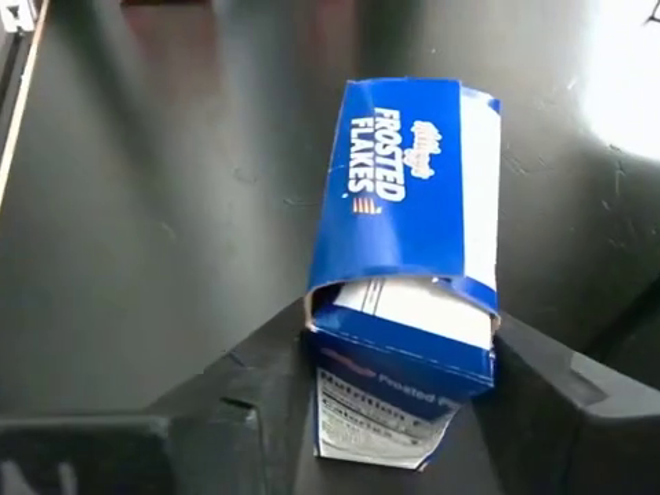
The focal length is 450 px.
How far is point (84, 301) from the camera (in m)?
0.213
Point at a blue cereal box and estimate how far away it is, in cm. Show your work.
Position in the image: (402, 300)
Edges: (310, 272), (494, 274)
Size in pixels = √((494 - 310)² + (274 - 272)²) = 184 px
Actual size ≈ 3.5 cm
Distance from the camera = focal length × actual size / size in pixels = 450 × 3.5 / 184 = 8.6 cm
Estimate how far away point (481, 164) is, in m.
0.097
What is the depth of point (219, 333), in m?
0.206
